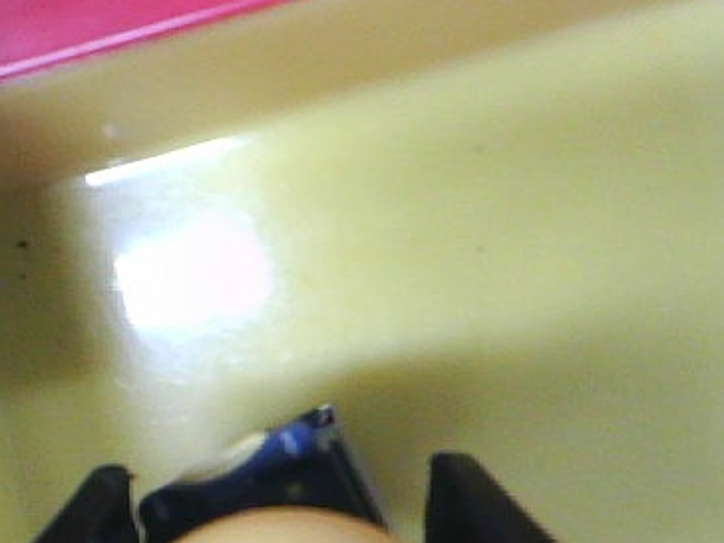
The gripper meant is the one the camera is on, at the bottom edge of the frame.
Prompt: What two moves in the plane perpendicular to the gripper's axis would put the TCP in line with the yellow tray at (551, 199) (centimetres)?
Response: The gripper should go 4.4 cm right and 2.4 cm up.

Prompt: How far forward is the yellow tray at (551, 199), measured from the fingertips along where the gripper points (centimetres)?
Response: Looks like 6.2 cm.

